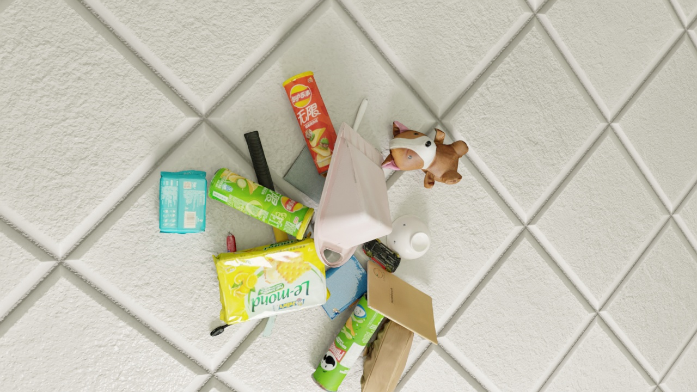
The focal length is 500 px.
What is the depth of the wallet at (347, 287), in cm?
118.3
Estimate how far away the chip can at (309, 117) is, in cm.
108.1
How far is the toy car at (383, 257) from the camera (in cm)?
121.1
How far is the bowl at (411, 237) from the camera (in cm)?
122.3
